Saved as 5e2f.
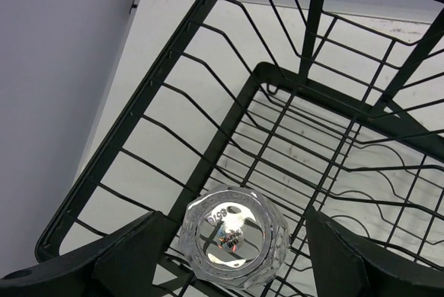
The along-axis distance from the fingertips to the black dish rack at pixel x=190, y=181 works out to 6.4 in.
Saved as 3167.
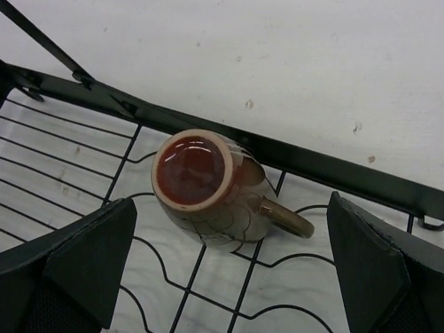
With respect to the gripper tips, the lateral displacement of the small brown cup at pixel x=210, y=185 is 0.3 in left.
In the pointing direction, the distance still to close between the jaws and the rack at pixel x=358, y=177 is 2.1 in.
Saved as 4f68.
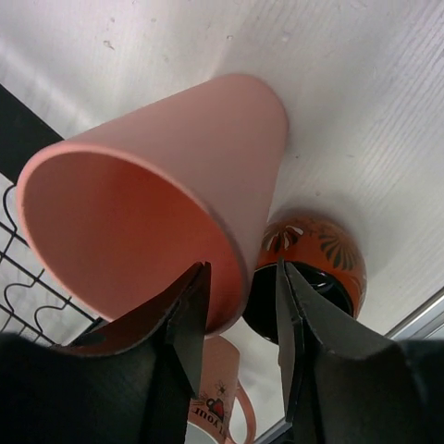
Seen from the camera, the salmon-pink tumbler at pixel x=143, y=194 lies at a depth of 6.1 in.
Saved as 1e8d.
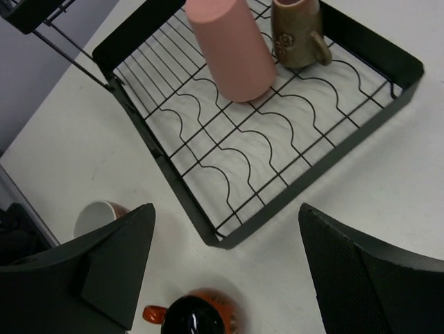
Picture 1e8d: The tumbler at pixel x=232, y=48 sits 8.0 in from the gripper's fingertips.
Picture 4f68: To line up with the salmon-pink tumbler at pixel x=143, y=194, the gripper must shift left.
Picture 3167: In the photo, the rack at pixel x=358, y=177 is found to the right of the gripper.
